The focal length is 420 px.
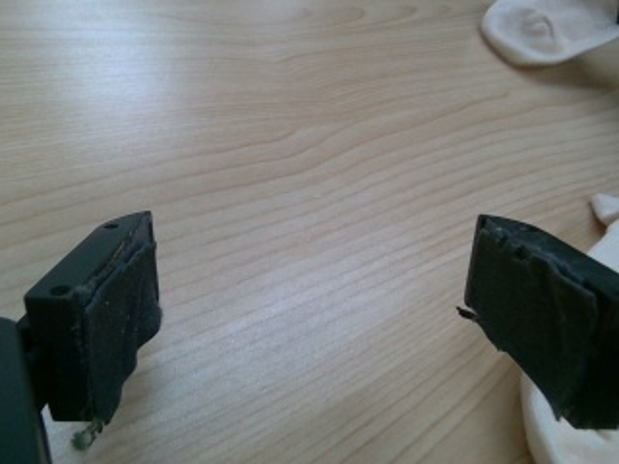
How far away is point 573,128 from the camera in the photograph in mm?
264

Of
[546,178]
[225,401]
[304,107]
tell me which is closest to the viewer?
[225,401]

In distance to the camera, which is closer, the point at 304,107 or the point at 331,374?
the point at 331,374

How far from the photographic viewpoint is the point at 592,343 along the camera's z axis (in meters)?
0.067

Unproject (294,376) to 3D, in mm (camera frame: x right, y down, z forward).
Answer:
(-4, 41, 119)

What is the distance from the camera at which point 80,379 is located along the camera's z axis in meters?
0.059

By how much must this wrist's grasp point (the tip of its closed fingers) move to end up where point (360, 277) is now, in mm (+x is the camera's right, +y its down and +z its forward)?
(18, 8, 33)

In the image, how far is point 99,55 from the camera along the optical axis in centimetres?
17.1

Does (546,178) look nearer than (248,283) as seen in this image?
No

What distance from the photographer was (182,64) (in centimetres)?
18.5

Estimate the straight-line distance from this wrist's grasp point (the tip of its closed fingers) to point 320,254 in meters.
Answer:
0.033

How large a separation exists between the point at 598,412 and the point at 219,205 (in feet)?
0.373

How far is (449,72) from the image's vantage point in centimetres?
25.9

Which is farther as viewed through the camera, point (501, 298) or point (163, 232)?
point (163, 232)

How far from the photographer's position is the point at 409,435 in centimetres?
11.9

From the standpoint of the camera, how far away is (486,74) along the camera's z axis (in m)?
0.273

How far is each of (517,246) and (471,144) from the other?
150 mm

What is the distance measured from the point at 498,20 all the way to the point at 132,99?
0.896 feet

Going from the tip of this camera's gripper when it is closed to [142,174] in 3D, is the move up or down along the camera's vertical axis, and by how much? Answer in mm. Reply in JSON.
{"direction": "up", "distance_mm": 28}

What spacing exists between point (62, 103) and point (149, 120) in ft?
0.106

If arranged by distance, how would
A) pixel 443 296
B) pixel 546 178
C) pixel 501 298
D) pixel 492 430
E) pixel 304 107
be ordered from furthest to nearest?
pixel 546 178 → pixel 304 107 → pixel 443 296 → pixel 492 430 → pixel 501 298

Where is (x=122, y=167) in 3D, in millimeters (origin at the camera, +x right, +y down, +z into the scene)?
(-65, -23, 141)

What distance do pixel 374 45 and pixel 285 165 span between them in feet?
0.415

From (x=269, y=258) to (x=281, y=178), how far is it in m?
0.037

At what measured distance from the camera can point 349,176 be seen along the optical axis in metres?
0.175

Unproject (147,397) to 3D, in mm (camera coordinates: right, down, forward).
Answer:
(-41, 42, 102)

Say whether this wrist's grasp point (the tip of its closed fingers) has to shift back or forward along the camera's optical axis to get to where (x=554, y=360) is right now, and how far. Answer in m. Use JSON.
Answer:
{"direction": "back", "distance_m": 0.040}
